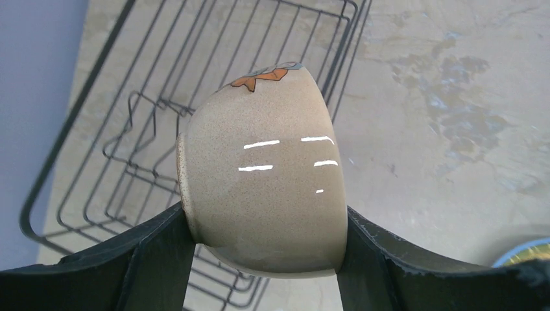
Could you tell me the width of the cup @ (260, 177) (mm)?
60
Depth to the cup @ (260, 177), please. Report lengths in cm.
9.8
